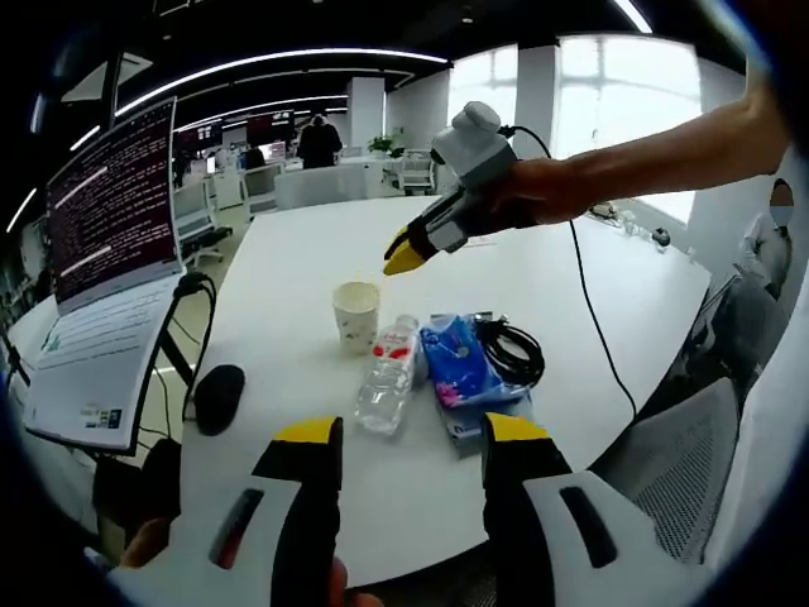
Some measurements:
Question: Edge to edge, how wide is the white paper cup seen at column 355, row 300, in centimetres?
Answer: 5.3

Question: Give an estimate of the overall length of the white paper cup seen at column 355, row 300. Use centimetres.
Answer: 9.7

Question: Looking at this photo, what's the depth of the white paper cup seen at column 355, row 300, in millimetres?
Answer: 367

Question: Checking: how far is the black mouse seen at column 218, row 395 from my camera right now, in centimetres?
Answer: 24.6

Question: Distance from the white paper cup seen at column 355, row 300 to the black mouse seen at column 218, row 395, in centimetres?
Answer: 23.0

